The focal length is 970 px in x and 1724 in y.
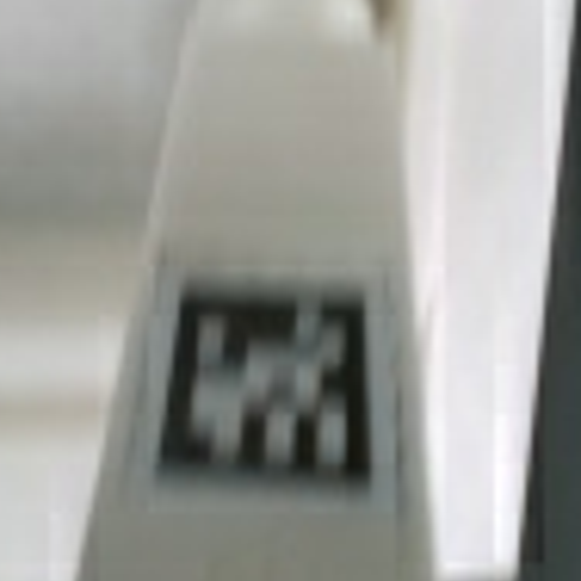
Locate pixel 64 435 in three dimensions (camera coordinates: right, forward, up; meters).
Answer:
(-0.040, 0.175, -0.015)

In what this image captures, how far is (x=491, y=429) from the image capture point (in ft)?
0.591

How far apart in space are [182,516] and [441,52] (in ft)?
0.278

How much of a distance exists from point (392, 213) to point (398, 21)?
0.169 feet

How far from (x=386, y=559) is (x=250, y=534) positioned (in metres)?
0.012

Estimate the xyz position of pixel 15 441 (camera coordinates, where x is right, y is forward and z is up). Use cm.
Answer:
(-4.9, 17.4, -1.5)

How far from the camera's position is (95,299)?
17.5 cm

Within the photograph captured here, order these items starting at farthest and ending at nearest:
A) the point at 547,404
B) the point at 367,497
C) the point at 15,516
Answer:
the point at 547,404 > the point at 15,516 > the point at 367,497

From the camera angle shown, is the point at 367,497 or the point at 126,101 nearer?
the point at 367,497

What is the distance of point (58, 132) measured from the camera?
186 millimetres

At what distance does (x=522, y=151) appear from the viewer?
0.545 ft

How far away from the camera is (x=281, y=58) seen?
0.478ft

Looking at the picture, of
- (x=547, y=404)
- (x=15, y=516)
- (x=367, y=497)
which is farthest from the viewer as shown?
(x=547, y=404)

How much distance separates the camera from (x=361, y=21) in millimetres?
162

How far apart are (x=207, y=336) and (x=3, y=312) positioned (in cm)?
7.9

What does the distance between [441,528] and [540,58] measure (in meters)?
0.054

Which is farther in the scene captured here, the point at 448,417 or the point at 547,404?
the point at 547,404

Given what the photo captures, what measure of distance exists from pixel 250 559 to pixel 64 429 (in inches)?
3.69

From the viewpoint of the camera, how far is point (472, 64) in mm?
161

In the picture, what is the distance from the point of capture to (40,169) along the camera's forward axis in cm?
18.7

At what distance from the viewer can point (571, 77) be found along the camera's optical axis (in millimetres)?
193

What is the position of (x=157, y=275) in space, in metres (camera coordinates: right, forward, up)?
(-0.015, 0.113, 0.001)

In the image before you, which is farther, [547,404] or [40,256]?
[547,404]
